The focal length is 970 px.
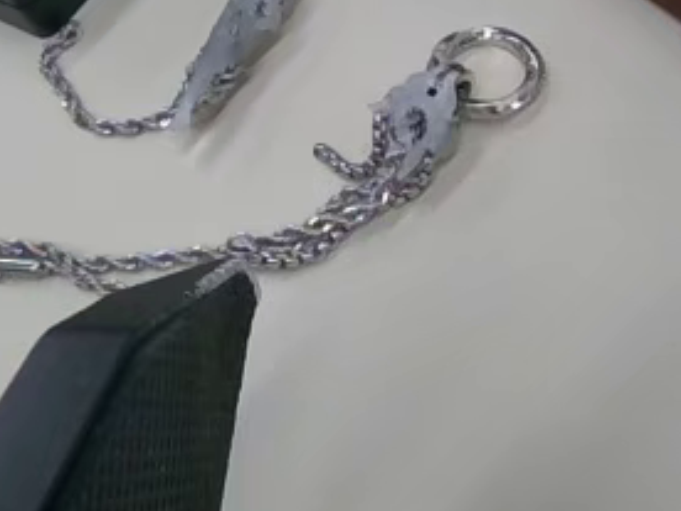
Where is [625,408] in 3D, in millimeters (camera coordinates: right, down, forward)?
(41, 22, 136)

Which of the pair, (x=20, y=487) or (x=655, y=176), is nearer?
(x=20, y=487)

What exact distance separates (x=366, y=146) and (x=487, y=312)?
0.125ft

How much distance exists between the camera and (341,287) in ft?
0.514

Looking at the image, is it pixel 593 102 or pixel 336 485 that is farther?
pixel 593 102

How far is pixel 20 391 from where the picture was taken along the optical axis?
0.074 meters

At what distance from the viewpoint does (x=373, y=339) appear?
151 mm

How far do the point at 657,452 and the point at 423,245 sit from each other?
0.050m

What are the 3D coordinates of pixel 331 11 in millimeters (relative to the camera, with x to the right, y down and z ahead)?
(-1, -46, 184)

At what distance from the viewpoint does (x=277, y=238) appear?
0.534 ft

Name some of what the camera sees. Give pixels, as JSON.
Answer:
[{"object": "chain", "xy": [220, 40]}]

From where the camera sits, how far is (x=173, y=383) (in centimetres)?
8.3

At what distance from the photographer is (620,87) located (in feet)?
0.533

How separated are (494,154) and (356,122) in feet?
0.084

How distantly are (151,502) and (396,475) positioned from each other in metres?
0.067

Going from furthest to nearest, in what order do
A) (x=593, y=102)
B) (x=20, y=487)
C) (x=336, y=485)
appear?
(x=593, y=102) > (x=336, y=485) > (x=20, y=487)

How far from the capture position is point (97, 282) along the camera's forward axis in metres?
0.167

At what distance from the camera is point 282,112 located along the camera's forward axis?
175mm
